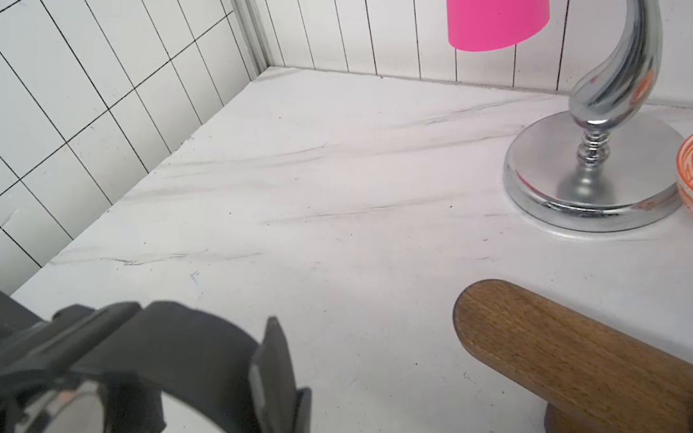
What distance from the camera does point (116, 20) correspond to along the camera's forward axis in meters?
0.651

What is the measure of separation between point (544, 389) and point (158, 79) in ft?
2.394

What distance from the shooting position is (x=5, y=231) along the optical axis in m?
0.570

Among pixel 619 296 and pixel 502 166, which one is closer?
pixel 619 296

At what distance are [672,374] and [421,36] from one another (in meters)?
0.511

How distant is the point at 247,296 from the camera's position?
417 mm

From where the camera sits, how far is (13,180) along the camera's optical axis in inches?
22.33

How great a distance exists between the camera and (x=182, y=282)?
1.466ft

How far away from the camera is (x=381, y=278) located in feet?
1.315

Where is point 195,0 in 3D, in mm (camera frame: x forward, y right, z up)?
(767, -277, 363)

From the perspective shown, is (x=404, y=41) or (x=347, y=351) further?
(x=404, y=41)

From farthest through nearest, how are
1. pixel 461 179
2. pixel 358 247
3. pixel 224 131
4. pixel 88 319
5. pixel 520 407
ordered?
1. pixel 224 131
2. pixel 461 179
3. pixel 358 247
4. pixel 520 407
5. pixel 88 319

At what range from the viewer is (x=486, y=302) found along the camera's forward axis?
272mm

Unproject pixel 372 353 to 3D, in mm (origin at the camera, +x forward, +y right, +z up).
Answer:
(355, 18, -106)

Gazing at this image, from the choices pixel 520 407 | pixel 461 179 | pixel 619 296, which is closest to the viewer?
pixel 520 407

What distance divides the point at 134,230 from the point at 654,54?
0.535 meters

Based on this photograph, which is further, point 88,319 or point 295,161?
point 295,161

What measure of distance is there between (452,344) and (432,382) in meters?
0.033

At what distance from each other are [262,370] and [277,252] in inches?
14.70

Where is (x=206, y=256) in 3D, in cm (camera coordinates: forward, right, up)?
(46.5, -16.0, -4.2)

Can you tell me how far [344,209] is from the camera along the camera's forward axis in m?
0.468

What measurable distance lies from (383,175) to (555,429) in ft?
0.914

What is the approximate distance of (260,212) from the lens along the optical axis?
0.492 meters
